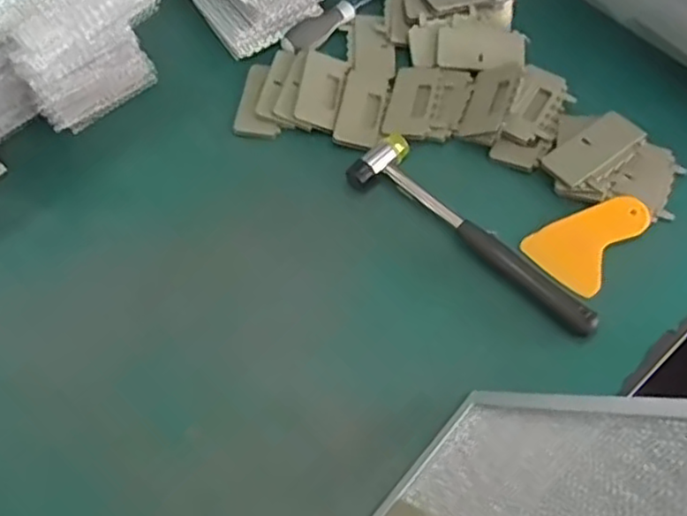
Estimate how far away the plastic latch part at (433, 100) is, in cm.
64.0
